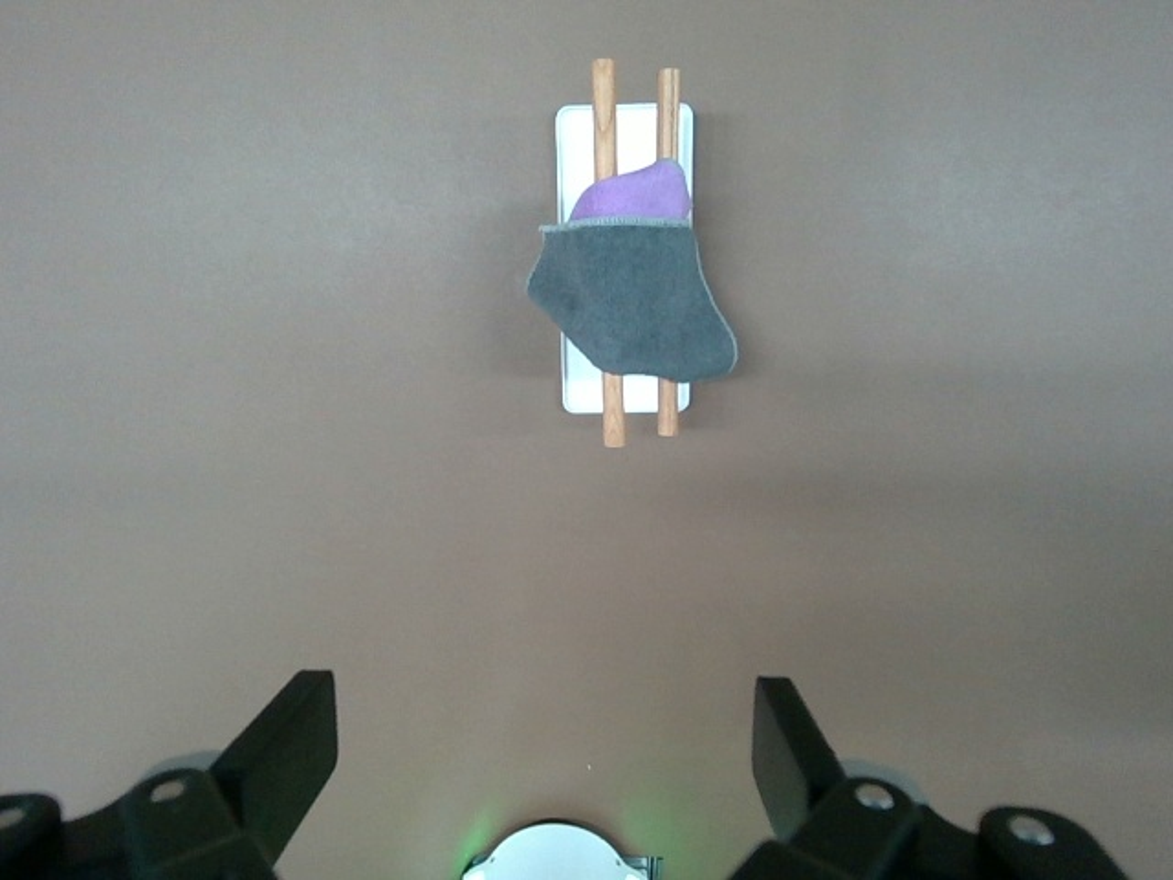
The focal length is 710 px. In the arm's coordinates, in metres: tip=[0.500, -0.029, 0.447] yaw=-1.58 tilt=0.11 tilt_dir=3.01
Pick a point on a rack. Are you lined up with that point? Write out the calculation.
Rack: pixel (613, 424)
Where the gripper would land: (587, 415)
Error right in the picture ≈ 0.020 m
Error up in the picture ≈ 0.013 m
Picture right, in the arm's axes = (cos(yaw), sin(yaw)) = (cos(-1.58), sin(-1.58)) = (-0.009, -1.000)
Picture up, in the arm's axes = (-sin(yaw), cos(yaw)) = (1.000, -0.009)
Move = error right · picture right + error up · picture up = 0.020 · (-0.009, -1.000) + 0.013 · (1.000, -0.009) = (0.013, -0.020) m
New position = tip + move = (0.500, -0.029) + (0.013, -0.020) = (0.513, -0.049) m
Length of the move = √(0.013² + (-0.020)²) = 0.024 m
Lined up (within 0.02 m)? 0.024 ≥ 0.02, so no
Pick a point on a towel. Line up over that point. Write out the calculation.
Towel: pixel (631, 292)
Where the gripper would land: (587, 415)
Error right in the picture ≈ 0.033 m
Error up in the picture ≈ 0.100 m
Picture right, in the arm's axes = (cos(yaw), sin(yaw)) = (cos(-1.58), sin(-1.58)) = (-0.009, -1.000)
Picture up, in the arm's axes = (-sin(yaw), cos(yaw)) = (1.000, -0.009)
Move = error right · picture right + error up · picture up = 0.033 · (-0.009, -1.000) + 0.100 · (1.000, -0.009) = (0.100, -0.034) m
New position = tip + move = (0.500, -0.029) + (0.100, -0.034) = (0.600, -0.063) m
Length of the move = √(0.100² + (-0.034)²) = 0.106 m
Already lined up (within 0.02 m)? 0.106 ≥ 0.02, so no
